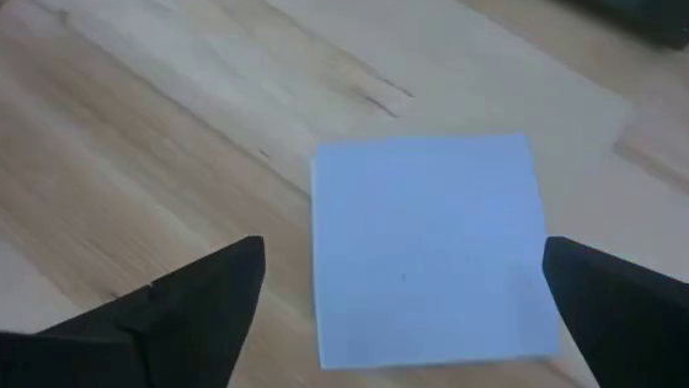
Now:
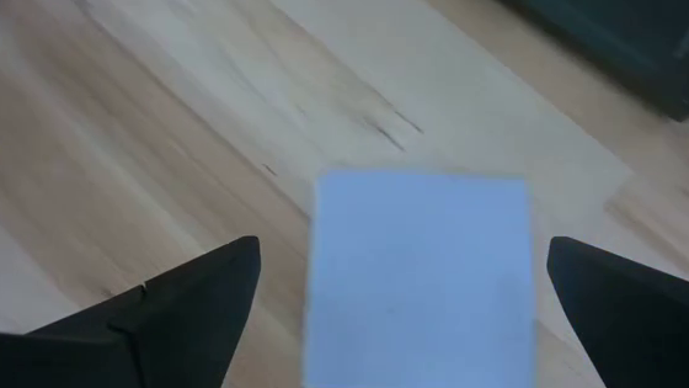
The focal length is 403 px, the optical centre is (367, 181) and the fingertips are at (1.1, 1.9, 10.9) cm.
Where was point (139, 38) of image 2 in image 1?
[121, 41]
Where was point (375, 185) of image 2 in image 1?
[372, 154]
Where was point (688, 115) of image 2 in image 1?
[688, 41]
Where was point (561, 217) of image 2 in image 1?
[567, 167]
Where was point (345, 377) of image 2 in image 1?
[362, 353]
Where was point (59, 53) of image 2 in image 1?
[45, 66]
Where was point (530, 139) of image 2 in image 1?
[526, 92]
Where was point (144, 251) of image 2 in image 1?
[148, 251]
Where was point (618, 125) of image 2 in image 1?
[614, 63]
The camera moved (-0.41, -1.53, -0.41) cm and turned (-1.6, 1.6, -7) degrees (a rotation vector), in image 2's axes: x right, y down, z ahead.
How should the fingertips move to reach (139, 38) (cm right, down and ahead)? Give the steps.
In image 1: (121, 41)
Lens distortion: small
Corrected for the turn = (121, 41) rotated by (1.6, -1.6, 7) degrees = (123, -5)
Disparity in y = -5 − 38 = -43 px
Pixels from centre = -5 − 181 = -186 px
Depth = (focal length × move down − pixels from centre × move ahead) / disparity = (403 × (-1.53) − (-186) × (-0.41)) / (-43) = (-616.59 − 76.26) / (-43) = -692.85 / (-43) = 16.1 cm
Right of the camera = (x − centre x) × depth / focal length = (139 − 367) × 16.1 / 403 = -9.1 cm
Down from the camera = (y − centre y) × depth / focal length = (38 − 181) × 16.1 / 403 = -5.7 cm
Offset = (right, down, depth) − fingertips = (-9.1, -5.7, 16.1) − (1.1, 1.9, 10.9) = (-10.2, -7.6, 5.2) cm
Is that point where the fingertips would close? no
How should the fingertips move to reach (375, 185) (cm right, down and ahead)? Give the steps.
In image 1: (372, 154)
Lens distortion: small
Corrected for the turn = (372, 154) rotated by (1.6, -1.6, 7) degrees = (365, 143)
Disparity in y = 143 − 185 = -42 px
Pixels from centre = 143 − 181 = -38 px
Depth = (focal length × move down − pixels from centre × move ahead) / disparity = (403 × (-1.53) − (-38) × (-0.41)) / (-42) = (-616.59 − 15.58) / (-42) = -632.17 / (-42) = 15.1 cm
Right of the camera = (x − centre x) × depth / focal length = (375 − 367) × 15.1 / 403 = 0.3 cm
Down from the camera = (y − centre y) × depth / focal length = (185 − 181) × 15.1 / 403 = 0.1 cm
Offset = (right, down, depth) − fingertips = (0.3, 0.1, 15.1) − (1.1, 1.9, 10.9) = (-0.8, -1.8, 4.2) cm
Is that point where the fingertips would close? no
